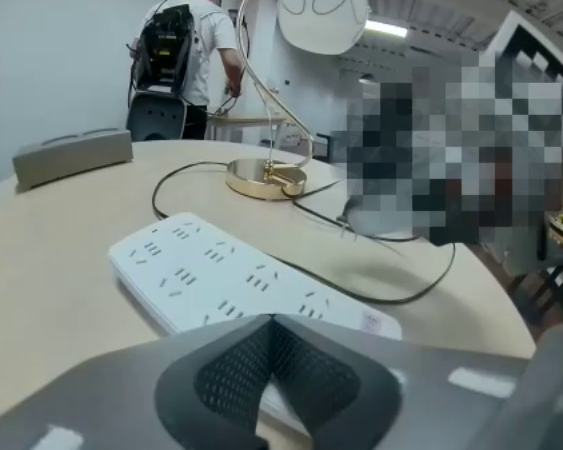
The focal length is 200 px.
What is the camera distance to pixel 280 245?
0.715 ft

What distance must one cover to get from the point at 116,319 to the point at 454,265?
0.384m

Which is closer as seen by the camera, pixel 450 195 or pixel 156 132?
pixel 450 195

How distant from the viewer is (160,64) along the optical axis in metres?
0.675

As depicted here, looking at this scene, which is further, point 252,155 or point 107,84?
point 107,84

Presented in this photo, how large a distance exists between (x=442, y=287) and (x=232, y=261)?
234mm

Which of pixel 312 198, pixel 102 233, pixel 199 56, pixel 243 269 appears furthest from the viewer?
pixel 199 56

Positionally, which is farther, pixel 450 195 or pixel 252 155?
pixel 252 155

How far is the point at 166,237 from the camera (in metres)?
0.150

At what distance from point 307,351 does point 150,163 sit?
0.432m

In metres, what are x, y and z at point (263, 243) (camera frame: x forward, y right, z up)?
(0.215, -0.019, -0.020)

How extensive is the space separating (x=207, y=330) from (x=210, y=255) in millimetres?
68

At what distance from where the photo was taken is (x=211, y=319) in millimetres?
118

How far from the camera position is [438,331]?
0.144 m

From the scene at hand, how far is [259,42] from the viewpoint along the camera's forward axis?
1726 mm

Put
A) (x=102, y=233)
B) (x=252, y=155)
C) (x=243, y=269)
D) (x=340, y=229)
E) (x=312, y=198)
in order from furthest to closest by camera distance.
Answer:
(x=252, y=155)
(x=312, y=198)
(x=340, y=229)
(x=102, y=233)
(x=243, y=269)

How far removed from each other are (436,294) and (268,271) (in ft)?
0.625

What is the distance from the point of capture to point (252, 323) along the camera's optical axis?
0.096 metres

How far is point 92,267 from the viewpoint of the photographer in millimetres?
135

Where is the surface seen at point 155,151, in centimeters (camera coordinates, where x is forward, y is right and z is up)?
(42.5, -30.7, 17.9)

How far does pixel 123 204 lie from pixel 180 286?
18.0cm

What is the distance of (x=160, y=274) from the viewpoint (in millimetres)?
131

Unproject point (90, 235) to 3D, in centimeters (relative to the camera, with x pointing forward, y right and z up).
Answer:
(16.4, -20.3, -1.2)
